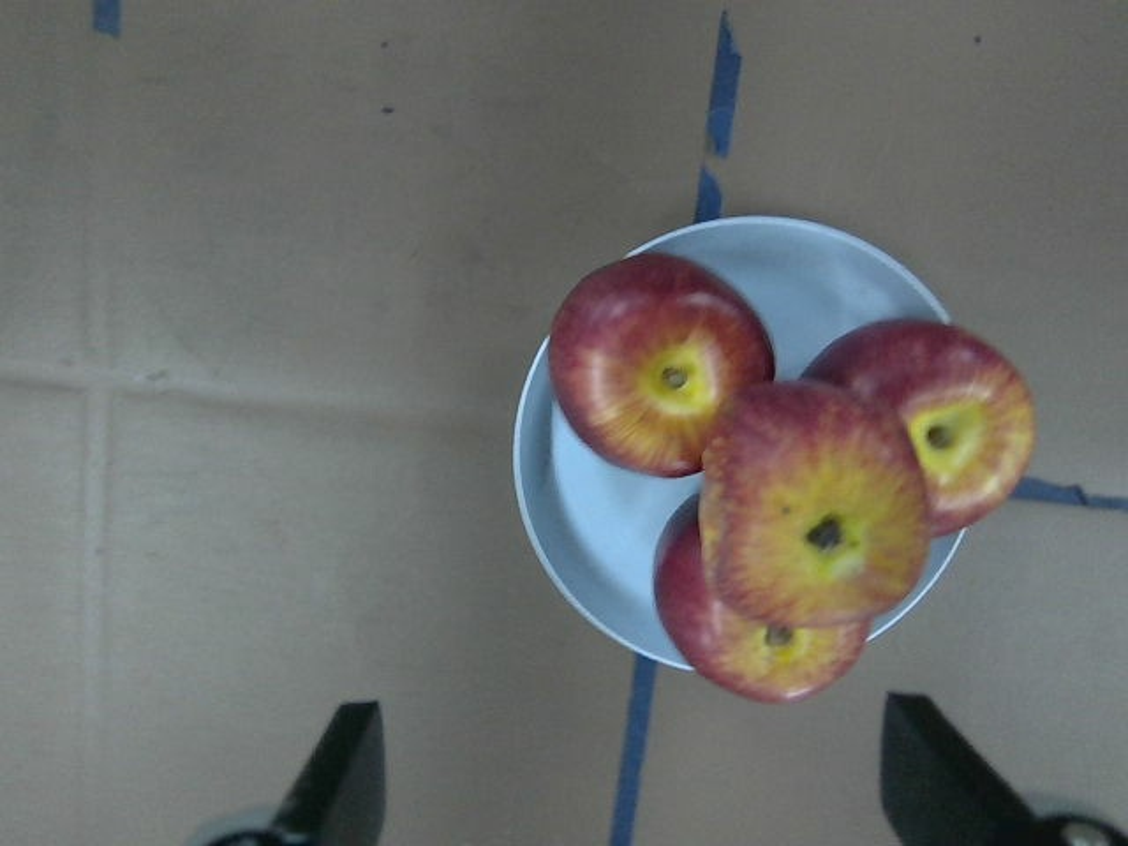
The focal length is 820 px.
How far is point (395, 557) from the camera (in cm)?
34.7
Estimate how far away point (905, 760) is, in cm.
13.5
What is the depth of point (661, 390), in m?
0.26
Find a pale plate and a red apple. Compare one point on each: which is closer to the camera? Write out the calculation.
Pale plate: pixel (816, 282), depth ≈ 32.4 cm
Red apple: pixel (653, 342), depth ≈ 26.0 cm
Compare the depths: 26.0 < 32.4
Closer: red apple
